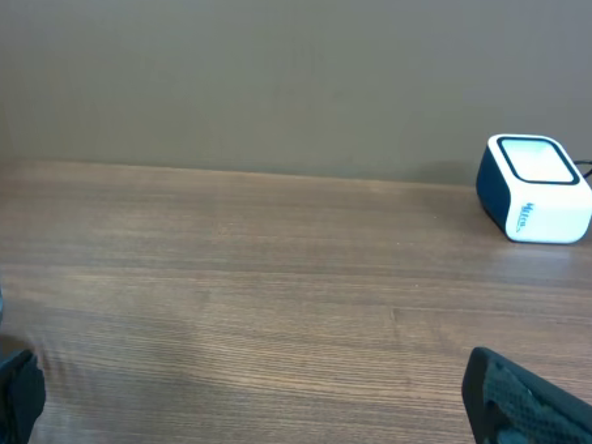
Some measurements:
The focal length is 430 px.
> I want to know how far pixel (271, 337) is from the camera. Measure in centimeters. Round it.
approx. 34 cm
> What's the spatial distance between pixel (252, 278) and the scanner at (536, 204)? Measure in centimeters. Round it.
approx. 32 cm
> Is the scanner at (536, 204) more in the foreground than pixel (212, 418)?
no
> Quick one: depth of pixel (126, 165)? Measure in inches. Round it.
approx. 24 in
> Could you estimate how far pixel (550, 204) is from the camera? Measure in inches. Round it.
approx. 19 in
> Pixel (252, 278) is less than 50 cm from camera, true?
yes
